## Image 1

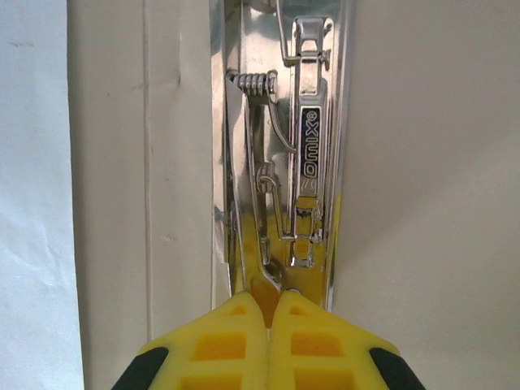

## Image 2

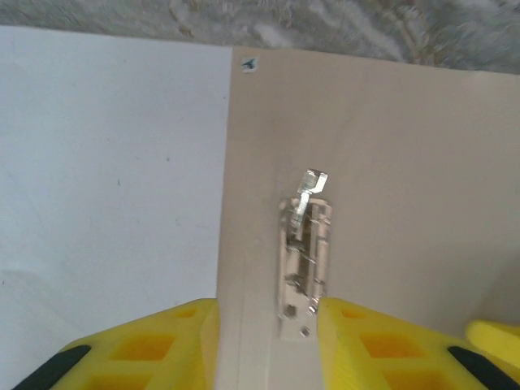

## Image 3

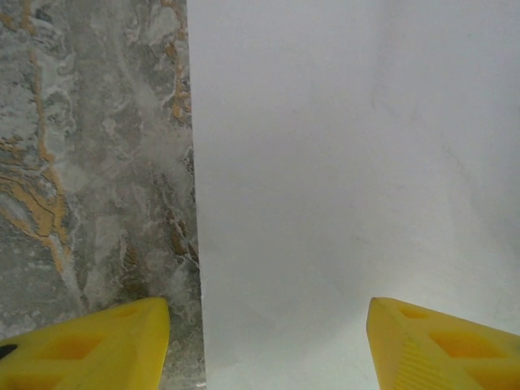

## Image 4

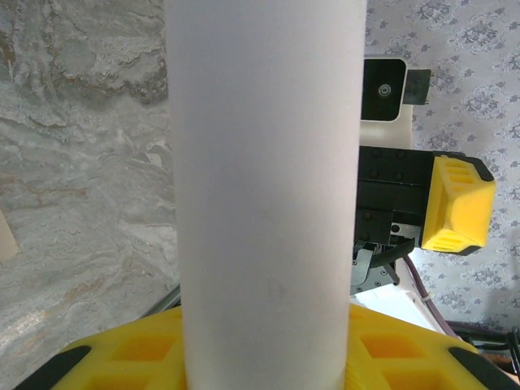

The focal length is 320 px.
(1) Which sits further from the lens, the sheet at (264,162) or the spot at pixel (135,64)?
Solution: The spot at pixel (135,64).
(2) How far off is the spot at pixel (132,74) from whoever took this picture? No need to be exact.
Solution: 47 cm.
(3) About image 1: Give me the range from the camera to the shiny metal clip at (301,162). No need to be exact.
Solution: 9 cm.
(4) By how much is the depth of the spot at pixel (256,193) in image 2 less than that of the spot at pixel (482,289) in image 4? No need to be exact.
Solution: 43 cm.
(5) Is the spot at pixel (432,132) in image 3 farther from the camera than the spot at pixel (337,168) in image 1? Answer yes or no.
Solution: Yes.
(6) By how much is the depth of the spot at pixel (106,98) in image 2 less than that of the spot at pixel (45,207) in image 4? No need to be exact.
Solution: 12 cm.
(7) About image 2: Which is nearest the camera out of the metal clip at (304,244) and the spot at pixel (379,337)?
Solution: The spot at pixel (379,337).
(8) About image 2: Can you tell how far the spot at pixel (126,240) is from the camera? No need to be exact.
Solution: 22 cm.
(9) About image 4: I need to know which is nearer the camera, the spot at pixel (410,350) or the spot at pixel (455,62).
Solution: The spot at pixel (410,350).
